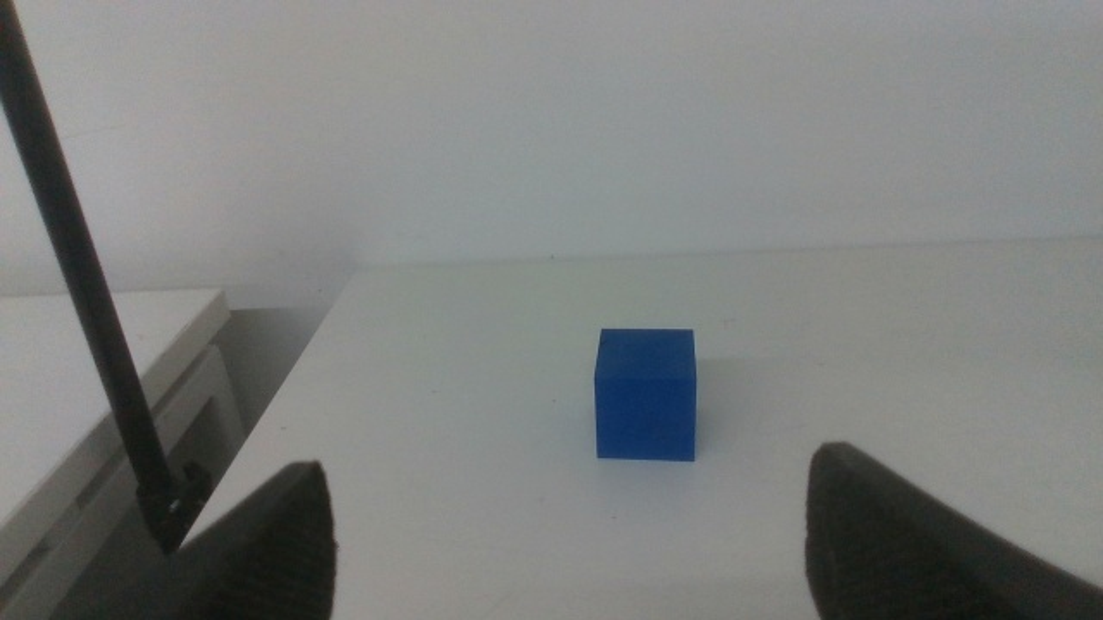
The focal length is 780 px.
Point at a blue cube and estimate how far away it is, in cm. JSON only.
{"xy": [647, 395], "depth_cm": 38.9}
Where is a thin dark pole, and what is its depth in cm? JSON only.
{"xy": [95, 295], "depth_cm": 41.6}
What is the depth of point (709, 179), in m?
0.62
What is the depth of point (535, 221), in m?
0.64
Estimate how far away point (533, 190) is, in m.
0.63
